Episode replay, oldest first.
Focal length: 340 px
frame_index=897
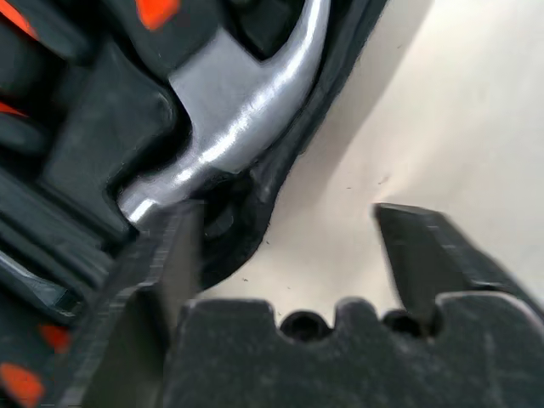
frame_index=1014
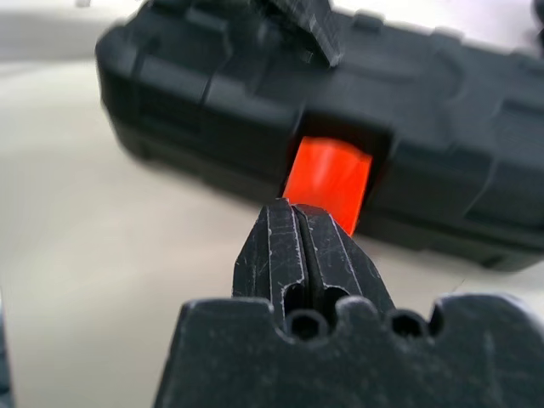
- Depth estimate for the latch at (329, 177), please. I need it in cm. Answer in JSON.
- {"estimate_cm": 13.6}
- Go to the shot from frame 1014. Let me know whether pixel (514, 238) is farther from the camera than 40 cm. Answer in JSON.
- {"estimate": false}
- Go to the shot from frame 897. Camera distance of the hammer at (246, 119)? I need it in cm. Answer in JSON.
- {"estimate_cm": 9.3}
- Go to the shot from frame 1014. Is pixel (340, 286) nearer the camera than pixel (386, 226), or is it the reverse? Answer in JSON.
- {"estimate": "pixel (340, 286)"}
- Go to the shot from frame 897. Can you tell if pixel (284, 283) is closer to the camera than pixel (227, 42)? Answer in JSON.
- {"estimate": false}
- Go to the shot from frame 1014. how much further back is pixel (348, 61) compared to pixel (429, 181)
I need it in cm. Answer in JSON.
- {"estimate_cm": 3.3}
